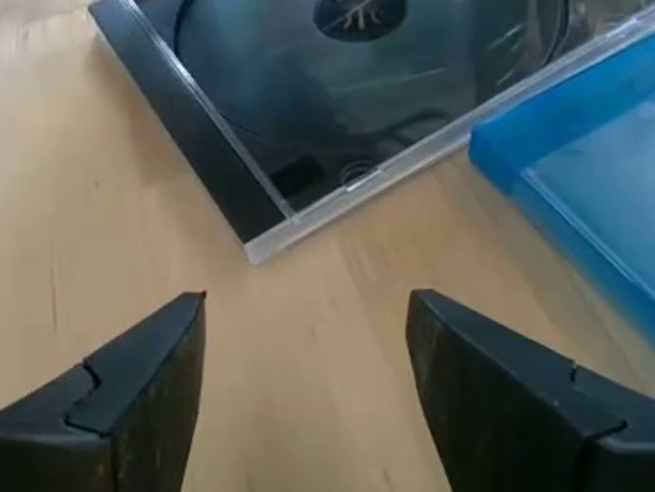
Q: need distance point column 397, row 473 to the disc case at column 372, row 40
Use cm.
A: 12.5 cm
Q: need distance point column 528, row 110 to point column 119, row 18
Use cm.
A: 13.8 cm
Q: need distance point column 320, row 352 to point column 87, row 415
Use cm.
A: 7.3 cm
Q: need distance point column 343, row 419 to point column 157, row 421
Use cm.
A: 5.5 cm
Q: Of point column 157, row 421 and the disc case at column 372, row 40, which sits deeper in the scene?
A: the disc case at column 372, row 40
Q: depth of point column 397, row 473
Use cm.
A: 11.6 cm
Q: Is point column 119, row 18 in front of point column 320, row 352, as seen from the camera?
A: no
